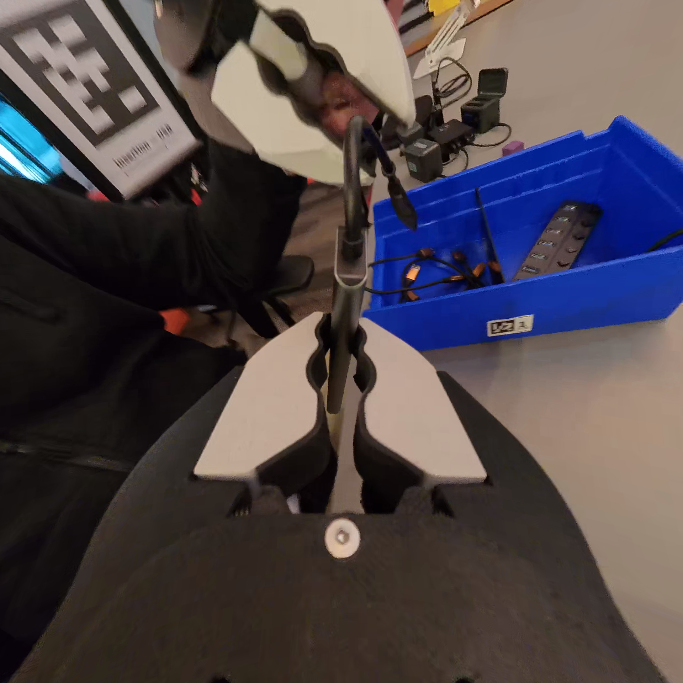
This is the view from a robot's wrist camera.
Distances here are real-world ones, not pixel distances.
As the crow flies, the spot at pixel (122,258) to the spot at pixel (15,416) is 7.5 in.
The spot at pixel (122,258) sits 13.3 in from the camera.
Seen from the camera, the spot at pixel (463,81) lies further off than the spot at pixel (612,546) by about 25.4 in.
The camera's distance to the spot at pixel (42,470) comes out to 9.2 in.
